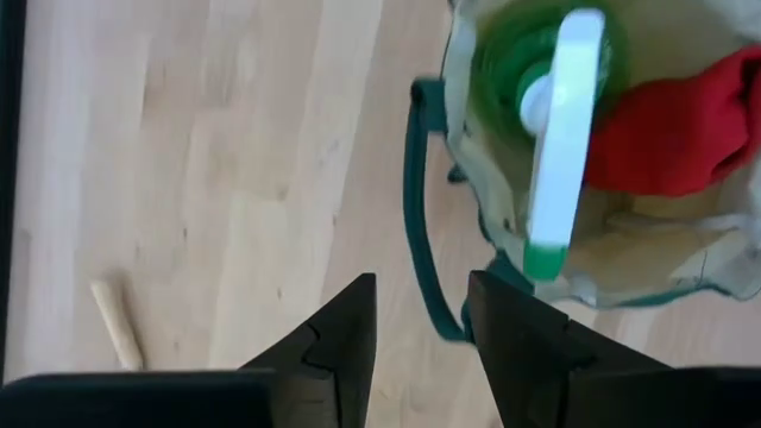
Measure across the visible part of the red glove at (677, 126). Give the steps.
Real size ≈ 5.8 cm
Edges: (661, 80), (701, 191)
Apparent size = √((701 − 661)² + (191 − 80)²) = 118 px
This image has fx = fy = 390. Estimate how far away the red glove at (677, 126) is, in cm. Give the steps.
Distance = focal length × real size ÷ apparent size = 390 × 5.8 ÷ 118 = 19.2 cm
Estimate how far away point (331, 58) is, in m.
0.309
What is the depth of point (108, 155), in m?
0.339
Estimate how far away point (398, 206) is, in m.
0.322
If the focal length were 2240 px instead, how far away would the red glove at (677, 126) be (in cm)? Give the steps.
Distance = focal length × real size ÷ apparent size = 2240 × 5.8 ÷ 118 = 110.1 cm
